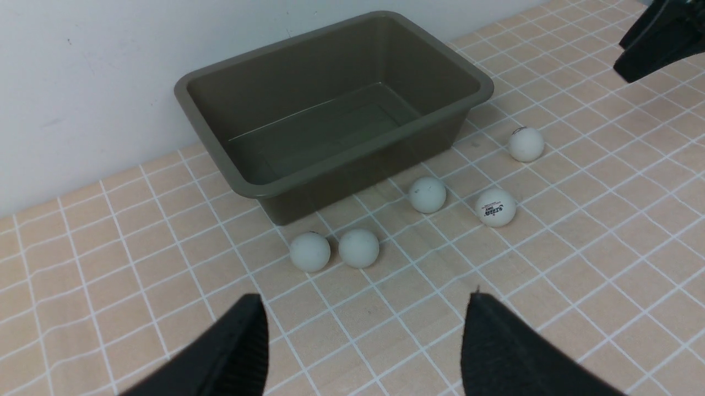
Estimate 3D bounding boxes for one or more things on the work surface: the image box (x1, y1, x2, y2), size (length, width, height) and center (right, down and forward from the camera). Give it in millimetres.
white ball: [290, 232, 331, 272]; [37, 27, 37]; [-41, 58, 484] mm
white ball: [339, 229, 379, 268]; [37, 28, 37]; [7, 54, 485] mm
white ball: [475, 188, 517, 227]; [37, 29, 38]; [146, 16, 511] mm
white ball: [409, 177, 447, 213]; [37, 29, 37]; [79, 1, 529] mm

